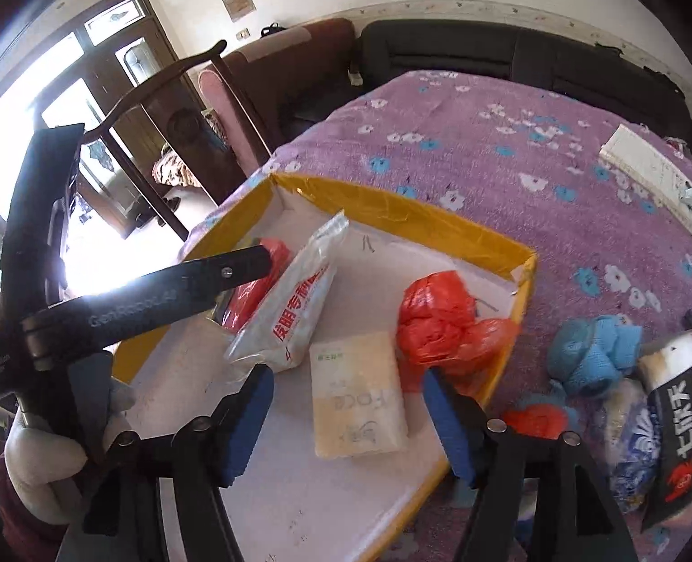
- Report the depth value at the point at (567, 287).
- 15.0 cm
- What's the depth to the point at (555, 391)?
- 10.6 cm
- Distance of the point at (413, 378) from the lens?
- 13.8 cm
- Say how much deeper the point at (287, 123) sits than the point at (248, 488).
- 100.7 cm
- What's the depth of the point at (518, 213) in this frame?
- 19.0 cm
